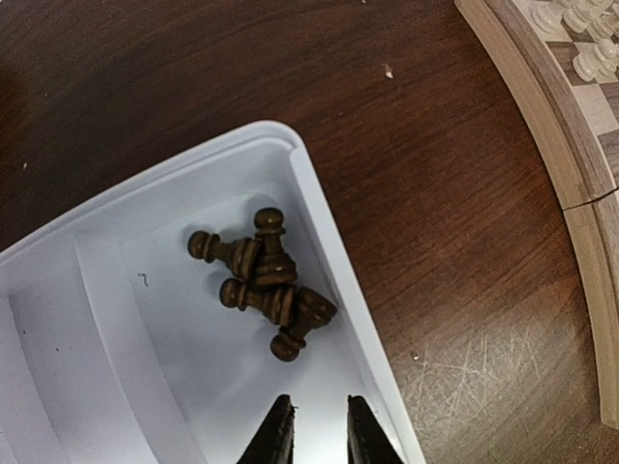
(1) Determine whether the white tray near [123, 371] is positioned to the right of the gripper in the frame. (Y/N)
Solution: N
